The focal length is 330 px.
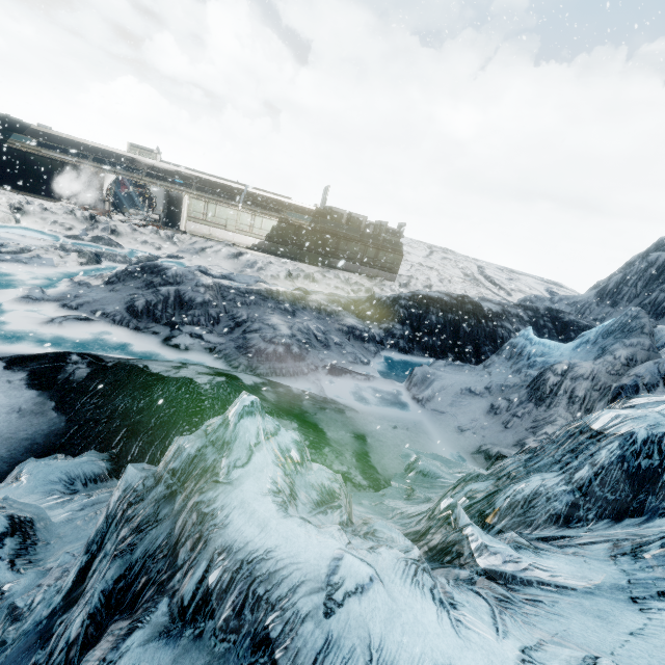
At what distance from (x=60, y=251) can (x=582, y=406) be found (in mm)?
20418

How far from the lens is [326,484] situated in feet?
8.45

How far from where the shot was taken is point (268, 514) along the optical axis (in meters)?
1.65

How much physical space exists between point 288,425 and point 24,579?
440 cm

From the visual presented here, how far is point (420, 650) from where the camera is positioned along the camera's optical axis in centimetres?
124

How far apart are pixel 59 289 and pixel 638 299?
35829 mm

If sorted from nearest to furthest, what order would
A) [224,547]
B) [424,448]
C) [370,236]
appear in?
1. [224,547]
2. [424,448]
3. [370,236]

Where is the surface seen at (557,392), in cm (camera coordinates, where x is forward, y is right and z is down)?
(867, 587, 156)

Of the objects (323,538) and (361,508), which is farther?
(361,508)

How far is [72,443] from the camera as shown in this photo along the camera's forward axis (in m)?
5.24

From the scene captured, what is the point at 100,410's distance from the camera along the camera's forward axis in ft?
19.0

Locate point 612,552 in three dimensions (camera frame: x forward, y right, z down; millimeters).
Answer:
(1917, 1614, 1267)

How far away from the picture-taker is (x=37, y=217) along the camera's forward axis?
1997 cm

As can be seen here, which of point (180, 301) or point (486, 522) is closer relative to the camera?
point (486, 522)

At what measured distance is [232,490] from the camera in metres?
1.74

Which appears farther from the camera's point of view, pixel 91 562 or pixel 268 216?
pixel 268 216

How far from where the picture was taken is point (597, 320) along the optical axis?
26.5 metres

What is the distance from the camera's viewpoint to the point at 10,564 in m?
2.93

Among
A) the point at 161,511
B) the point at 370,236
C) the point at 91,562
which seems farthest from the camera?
the point at 370,236

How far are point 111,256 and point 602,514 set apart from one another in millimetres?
20274

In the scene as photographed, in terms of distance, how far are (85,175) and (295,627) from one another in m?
31.5

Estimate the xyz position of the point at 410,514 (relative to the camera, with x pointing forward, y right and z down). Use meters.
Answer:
(4.41, 1.04, 2.42)

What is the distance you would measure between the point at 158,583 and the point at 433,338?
53.5 feet
